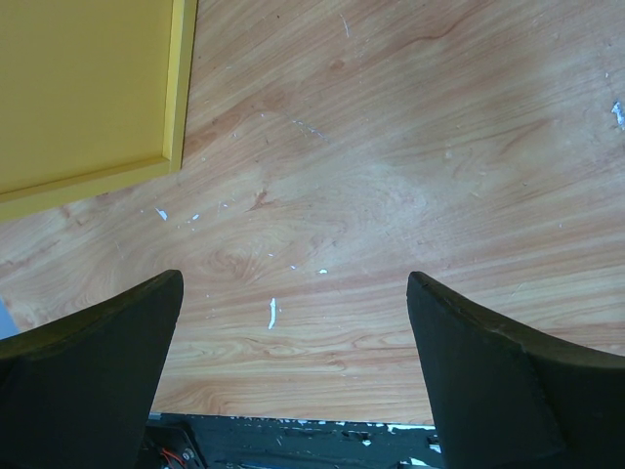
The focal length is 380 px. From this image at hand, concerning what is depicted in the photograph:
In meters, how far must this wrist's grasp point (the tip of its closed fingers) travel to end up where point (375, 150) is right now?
0.119

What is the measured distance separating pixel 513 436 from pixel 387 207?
178 mm

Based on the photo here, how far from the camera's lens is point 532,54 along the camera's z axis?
0.591 feet

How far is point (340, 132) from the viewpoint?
240mm

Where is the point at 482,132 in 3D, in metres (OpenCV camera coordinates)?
(0.092, -0.053, 0.202)

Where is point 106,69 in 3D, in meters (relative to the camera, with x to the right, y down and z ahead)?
(-0.123, -0.099, 0.229)

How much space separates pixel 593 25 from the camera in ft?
0.547

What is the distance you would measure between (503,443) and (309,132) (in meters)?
0.209

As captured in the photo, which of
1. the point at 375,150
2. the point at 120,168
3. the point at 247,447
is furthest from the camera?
the point at 247,447

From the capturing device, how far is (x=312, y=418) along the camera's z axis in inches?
13.64

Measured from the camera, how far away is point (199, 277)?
0.354 metres

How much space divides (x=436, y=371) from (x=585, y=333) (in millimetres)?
150

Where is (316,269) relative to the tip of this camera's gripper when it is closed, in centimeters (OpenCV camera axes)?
(1.2, 0.8, 13.6)

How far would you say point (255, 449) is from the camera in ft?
1.345

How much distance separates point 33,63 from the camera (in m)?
0.193

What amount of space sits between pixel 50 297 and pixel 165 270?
10.65 inches

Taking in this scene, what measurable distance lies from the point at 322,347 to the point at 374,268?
3.58 inches

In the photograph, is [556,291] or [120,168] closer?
[556,291]

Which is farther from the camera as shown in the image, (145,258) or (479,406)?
(145,258)

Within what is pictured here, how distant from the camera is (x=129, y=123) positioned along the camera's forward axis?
0.261 metres

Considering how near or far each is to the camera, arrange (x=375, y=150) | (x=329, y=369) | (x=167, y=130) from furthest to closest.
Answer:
(x=329, y=369)
(x=167, y=130)
(x=375, y=150)

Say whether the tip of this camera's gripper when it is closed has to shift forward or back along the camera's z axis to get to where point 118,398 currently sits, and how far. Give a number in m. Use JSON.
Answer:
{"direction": "back", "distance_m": 0.047}

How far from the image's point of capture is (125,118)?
256 mm

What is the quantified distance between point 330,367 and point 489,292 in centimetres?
14.6

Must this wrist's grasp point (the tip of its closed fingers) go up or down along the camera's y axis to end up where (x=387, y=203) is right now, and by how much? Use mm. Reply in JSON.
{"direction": "up", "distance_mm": 37}

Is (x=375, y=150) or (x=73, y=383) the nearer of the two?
(x=73, y=383)

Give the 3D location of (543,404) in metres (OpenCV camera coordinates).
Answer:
(0.039, 0.029, 0.063)
